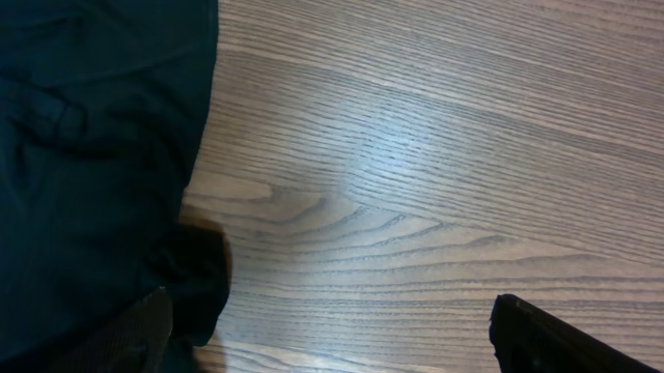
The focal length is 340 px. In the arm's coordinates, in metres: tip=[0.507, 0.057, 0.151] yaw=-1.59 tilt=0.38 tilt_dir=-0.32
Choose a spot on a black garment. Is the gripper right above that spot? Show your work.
Black garment: pixel (107, 60)
Where the gripper would land: (307, 212)
Offset right in the image ≈ -0.126 m
Offset up in the image ≈ 0.100 m
Image right, in the arm's axes = (cos(yaw), sin(yaw)) = (cos(-1.59), sin(-1.59)) = (-0.019, -1.000)
Image up, in the arm's axes = (-sin(yaw), cos(yaw)) = (1.000, -0.019)
Move = offset right × image right + offset up × image up = -0.126 × (-0.019, -1.000) + 0.100 × (1.000, -0.019) = (0.102, 0.124) m
Target = tip + move = (0.507, 0.057) + (0.102, 0.124) = (0.609, 0.181) m
Length of the move = √(0.102² + 0.124²) = 0.161 m
Lined up (within 0.02 m)? 0.161 ≥ 0.02, so no
